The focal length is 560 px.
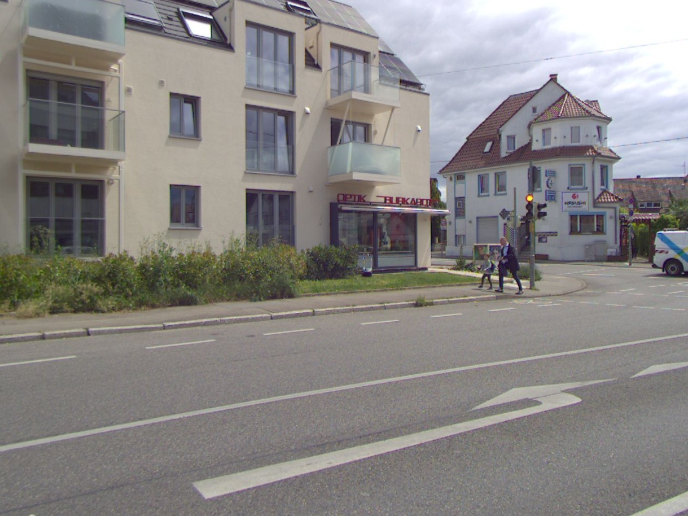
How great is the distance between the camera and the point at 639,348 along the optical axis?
8.05m

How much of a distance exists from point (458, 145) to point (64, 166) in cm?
3930

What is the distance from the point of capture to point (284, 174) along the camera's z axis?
19492 millimetres

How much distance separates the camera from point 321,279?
53.8ft

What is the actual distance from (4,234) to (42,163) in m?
2.05

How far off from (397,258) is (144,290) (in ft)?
43.1

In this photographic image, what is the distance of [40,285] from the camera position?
10.9 m

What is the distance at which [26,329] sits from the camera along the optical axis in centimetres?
874

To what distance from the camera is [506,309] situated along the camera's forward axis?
1253 cm

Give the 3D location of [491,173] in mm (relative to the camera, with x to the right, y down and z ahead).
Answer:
(12061, -6710, 45756)

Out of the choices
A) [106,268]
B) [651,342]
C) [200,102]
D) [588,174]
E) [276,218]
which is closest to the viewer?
[651,342]

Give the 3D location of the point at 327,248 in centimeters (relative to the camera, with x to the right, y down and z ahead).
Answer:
(-57, -34, 1874)

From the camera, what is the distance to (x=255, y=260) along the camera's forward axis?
14.0m

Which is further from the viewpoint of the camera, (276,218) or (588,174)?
(588,174)

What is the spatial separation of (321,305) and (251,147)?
8.71 meters

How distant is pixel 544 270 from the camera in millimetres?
25611

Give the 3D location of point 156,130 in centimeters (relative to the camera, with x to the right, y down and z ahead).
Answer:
(-575, -372, 1658)

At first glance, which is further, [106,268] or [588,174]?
[588,174]

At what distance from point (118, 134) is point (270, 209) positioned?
588 cm

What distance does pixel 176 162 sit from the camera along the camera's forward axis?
17.0 meters

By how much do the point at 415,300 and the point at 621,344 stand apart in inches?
249

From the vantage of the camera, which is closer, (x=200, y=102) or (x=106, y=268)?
(x=106, y=268)

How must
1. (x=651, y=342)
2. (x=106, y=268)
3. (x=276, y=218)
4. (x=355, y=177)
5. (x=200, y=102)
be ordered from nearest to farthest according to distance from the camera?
(x=651, y=342) → (x=106, y=268) → (x=200, y=102) → (x=276, y=218) → (x=355, y=177)
